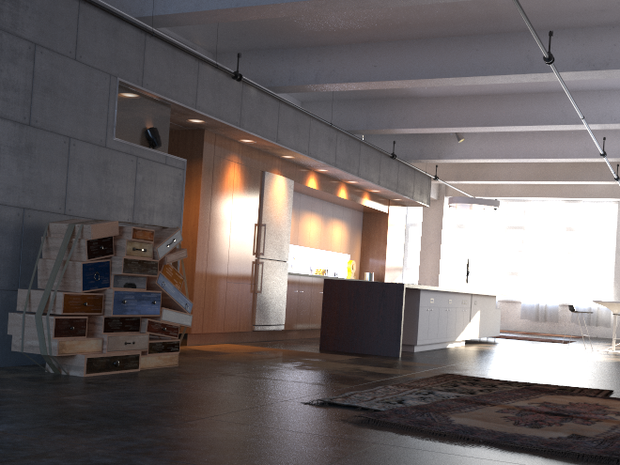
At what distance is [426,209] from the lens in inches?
869

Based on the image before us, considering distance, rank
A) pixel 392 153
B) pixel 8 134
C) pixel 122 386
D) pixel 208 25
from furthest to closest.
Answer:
pixel 392 153 → pixel 208 25 → pixel 8 134 → pixel 122 386

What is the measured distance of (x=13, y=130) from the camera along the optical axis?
6.89 m

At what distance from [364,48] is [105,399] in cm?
664

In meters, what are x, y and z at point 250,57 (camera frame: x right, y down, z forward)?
(-0.81, -2.36, 11.39)

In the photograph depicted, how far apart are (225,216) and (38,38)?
14.0ft

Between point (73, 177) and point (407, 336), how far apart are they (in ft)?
19.4

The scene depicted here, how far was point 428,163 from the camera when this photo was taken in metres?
19.3

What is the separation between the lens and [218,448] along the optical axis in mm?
4004

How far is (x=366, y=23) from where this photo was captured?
995 cm

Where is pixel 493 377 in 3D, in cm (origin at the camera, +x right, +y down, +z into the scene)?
(195, 153, 876)

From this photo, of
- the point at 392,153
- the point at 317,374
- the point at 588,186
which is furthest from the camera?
the point at 588,186

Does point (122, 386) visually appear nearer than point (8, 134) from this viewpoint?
Yes

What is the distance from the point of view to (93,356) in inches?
260

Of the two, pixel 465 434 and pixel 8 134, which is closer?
pixel 465 434

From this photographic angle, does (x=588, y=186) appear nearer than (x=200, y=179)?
No

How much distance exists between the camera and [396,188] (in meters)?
15.7

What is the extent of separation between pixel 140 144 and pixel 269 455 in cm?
533

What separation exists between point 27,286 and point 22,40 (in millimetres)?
2040

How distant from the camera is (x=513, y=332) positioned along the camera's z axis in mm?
22398

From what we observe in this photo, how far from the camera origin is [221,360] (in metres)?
8.68

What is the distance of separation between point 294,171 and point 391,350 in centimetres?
347

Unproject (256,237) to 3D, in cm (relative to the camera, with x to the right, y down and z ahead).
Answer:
(-75, 7, 1178)
